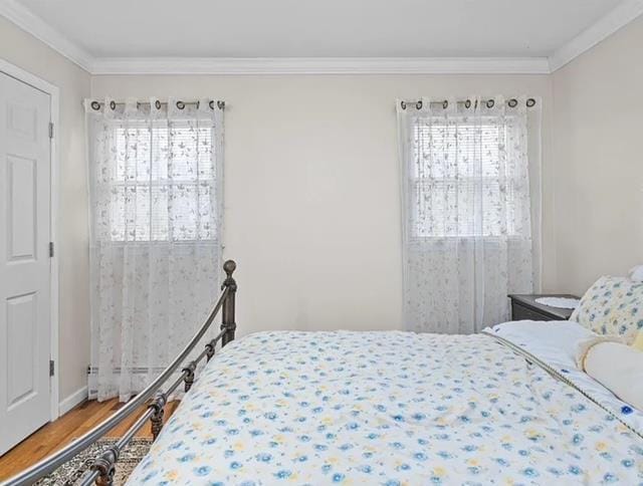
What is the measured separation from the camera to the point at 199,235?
3453 mm

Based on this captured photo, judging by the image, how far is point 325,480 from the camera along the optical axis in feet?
3.20

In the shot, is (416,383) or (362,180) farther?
(362,180)

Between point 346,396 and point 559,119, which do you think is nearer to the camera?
point 346,396

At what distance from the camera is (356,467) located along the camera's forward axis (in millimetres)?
1031

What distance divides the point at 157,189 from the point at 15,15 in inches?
52.1

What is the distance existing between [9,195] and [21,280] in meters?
0.52

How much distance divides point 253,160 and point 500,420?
9.00 ft

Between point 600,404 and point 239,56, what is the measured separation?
3161 millimetres

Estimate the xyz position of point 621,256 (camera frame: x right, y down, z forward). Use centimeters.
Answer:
(184, 8, 279)

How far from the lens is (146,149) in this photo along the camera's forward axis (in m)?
3.45

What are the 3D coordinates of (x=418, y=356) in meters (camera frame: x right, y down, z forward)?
(0.41, 0.48, 1.91)

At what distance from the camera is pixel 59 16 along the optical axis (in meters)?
2.78

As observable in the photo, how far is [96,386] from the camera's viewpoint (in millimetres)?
3484

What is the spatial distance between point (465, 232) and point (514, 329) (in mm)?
1416

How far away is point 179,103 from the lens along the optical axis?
11.3 feet

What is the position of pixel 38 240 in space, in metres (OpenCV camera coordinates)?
(-1.82, -0.02, 2.93)

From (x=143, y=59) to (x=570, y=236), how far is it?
11.4 feet

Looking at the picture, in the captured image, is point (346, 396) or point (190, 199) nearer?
point (346, 396)

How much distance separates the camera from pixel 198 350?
3.47 meters

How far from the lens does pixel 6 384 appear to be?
2.62 m
